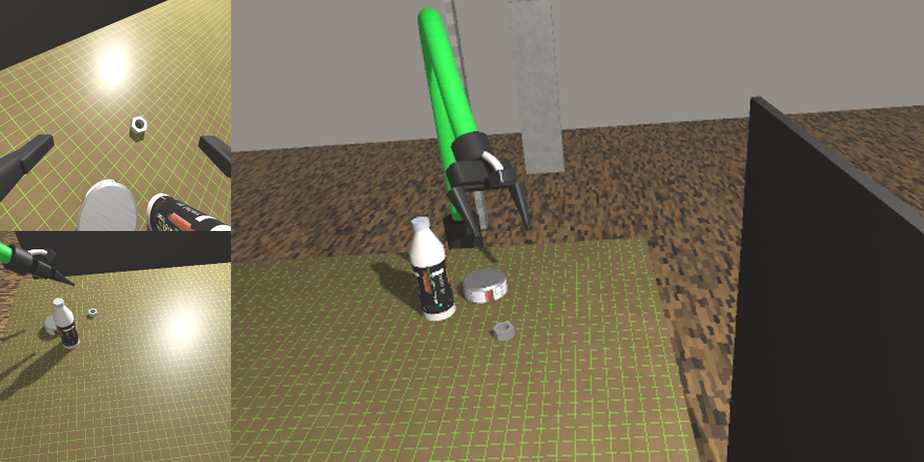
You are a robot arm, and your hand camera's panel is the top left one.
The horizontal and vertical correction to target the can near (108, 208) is 2 cm to the left and 14 cm down.
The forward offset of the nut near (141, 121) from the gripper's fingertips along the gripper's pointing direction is 16 cm.
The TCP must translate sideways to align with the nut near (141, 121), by 4 cm to the right.
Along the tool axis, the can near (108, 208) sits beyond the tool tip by 4 cm.
